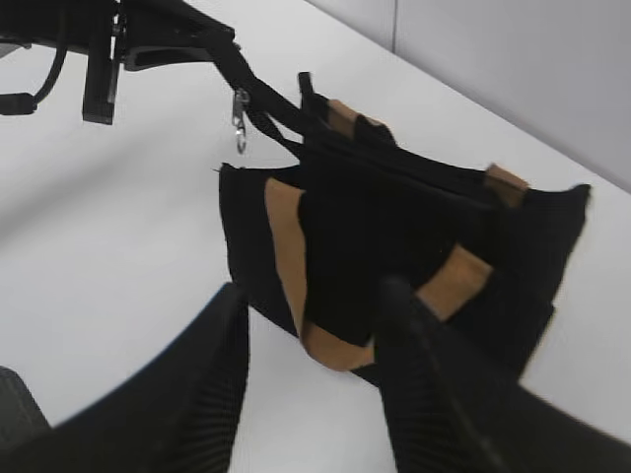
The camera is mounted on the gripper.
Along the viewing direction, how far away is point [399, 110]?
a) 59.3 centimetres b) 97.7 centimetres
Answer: a
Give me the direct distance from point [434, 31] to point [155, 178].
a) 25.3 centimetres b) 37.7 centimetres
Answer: b
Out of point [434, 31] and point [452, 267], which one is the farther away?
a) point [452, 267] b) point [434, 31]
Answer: b
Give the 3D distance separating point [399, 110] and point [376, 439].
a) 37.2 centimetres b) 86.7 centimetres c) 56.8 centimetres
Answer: a
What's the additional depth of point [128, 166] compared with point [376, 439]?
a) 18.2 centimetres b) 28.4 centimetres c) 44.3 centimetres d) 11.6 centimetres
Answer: a
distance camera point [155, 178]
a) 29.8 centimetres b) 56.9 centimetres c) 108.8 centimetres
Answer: b
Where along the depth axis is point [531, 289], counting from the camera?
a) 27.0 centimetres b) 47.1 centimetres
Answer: a
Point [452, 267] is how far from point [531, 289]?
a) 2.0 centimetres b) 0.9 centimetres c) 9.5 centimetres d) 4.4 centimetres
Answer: d
